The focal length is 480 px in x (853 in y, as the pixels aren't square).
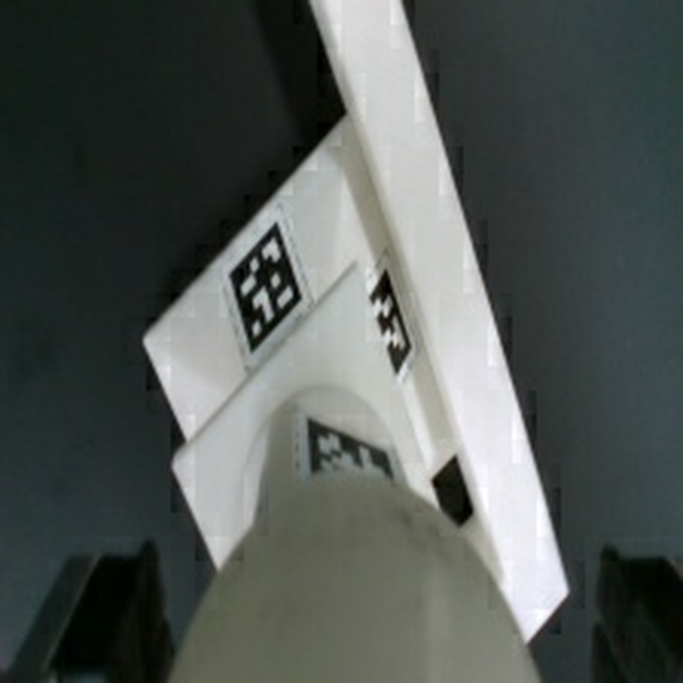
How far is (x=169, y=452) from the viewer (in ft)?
0.61

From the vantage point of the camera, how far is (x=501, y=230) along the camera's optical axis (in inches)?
7.55

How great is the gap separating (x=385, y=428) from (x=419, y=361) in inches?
2.35

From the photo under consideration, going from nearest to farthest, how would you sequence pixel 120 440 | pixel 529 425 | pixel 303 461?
pixel 303 461 → pixel 120 440 → pixel 529 425

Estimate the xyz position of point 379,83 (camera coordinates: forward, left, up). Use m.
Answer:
(0.147, -0.010, 0.043)

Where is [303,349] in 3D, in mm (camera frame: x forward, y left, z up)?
(123, 11, -2)

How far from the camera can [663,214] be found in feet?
0.66

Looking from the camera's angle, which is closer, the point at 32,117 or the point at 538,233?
the point at 32,117

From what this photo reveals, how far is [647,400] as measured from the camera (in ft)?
0.69

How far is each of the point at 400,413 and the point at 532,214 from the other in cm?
9.5

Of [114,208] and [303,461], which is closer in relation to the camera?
[303,461]

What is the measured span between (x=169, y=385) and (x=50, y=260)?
0.05 m

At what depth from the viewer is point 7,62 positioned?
0.16 metres

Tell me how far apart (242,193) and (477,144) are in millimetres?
90

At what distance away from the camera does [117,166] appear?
0.17 metres

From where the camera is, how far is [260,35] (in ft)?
0.56

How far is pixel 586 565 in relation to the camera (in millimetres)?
219

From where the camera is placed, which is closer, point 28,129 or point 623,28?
point 28,129

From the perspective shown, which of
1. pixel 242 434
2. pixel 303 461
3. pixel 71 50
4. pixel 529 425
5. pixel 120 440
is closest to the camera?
pixel 303 461

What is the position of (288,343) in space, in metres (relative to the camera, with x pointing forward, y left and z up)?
(0.122, 0.015, -0.001)

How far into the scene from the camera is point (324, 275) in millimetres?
163

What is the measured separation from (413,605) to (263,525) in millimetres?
26

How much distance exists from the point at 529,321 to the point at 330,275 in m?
0.09
